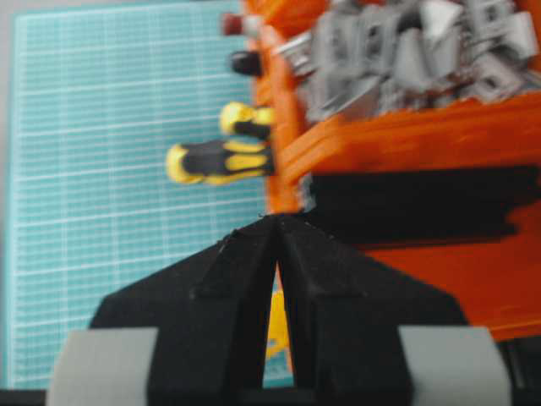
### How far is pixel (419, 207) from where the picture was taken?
29.3 centimeters

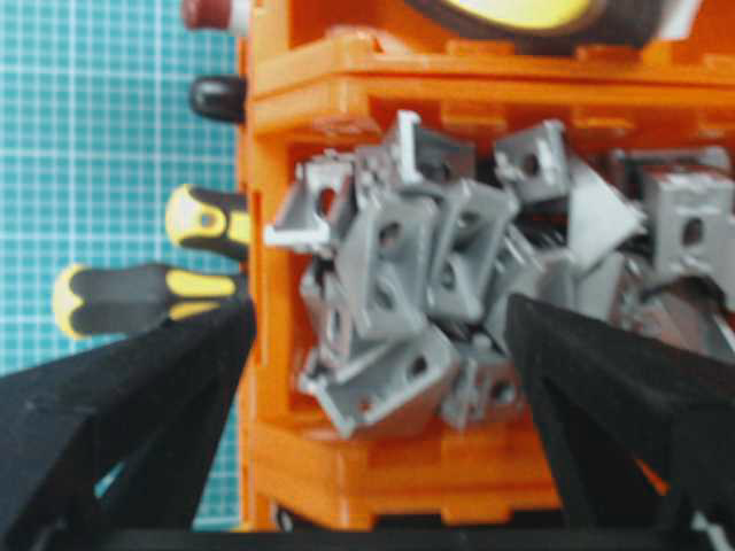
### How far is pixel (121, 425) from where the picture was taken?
9.2 centimeters

